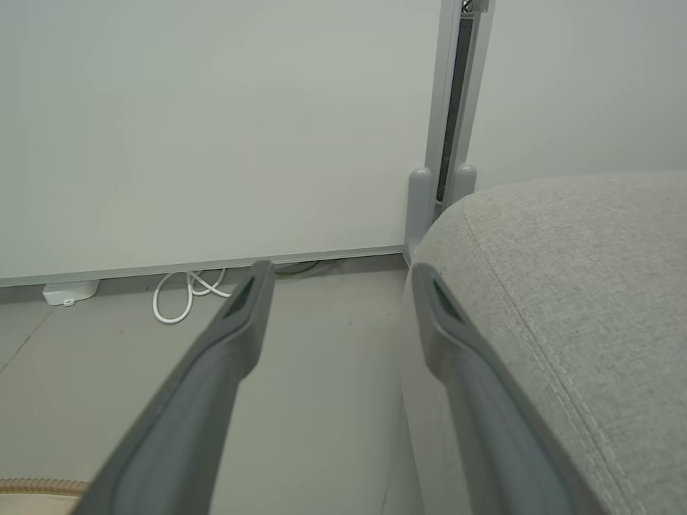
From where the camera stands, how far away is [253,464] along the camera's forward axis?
0.455 metres

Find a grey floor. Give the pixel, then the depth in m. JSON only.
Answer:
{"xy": [319, 400], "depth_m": 0.526}

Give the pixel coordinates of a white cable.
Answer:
(192, 284)

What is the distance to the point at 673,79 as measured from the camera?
0.527 m

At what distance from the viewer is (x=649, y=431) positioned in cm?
13.4

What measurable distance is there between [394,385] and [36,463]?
1.677 feet

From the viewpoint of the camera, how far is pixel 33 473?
0.445 meters

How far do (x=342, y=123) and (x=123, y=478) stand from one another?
0.547 meters

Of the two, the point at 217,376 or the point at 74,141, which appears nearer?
the point at 217,376

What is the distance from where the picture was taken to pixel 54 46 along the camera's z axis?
1.451 feet

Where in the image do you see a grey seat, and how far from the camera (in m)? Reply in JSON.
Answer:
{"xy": [641, 322], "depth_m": 0.169}

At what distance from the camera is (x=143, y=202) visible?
23.19 inches

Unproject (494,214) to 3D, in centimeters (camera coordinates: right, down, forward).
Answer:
(12.3, -3.5, 28.3)

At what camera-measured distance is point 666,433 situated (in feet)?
0.431

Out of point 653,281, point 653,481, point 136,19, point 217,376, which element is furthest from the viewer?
point 136,19

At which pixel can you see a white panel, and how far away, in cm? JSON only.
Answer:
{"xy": [177, 129], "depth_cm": 52.3}

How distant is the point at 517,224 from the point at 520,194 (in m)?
0.055

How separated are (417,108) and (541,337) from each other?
0.445 metres

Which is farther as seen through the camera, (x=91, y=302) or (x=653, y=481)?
(x=91, y=302)

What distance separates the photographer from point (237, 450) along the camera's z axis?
1.541 ft

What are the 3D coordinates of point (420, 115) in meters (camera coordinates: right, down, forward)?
(0.120, -0.223, 0.545)
